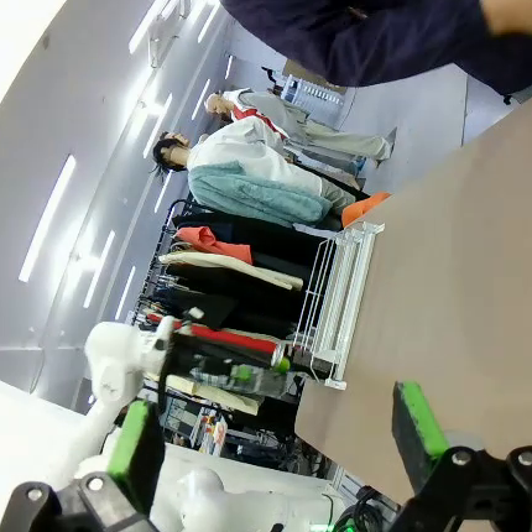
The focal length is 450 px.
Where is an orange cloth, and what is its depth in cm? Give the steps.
Position in the image: (202, 238)
Edges: (182, 229), (251, 261)
Apparent span = √((251 - 182)² + (261 - 229)²) = 76 px
Actual span ≈ 34.4 cm
Depth = focal length · actual span / apparent span = 450 · 34.4 / 76 = 203.7 cm
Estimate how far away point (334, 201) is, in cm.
236.6
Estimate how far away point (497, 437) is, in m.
0.433
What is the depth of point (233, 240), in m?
2.135
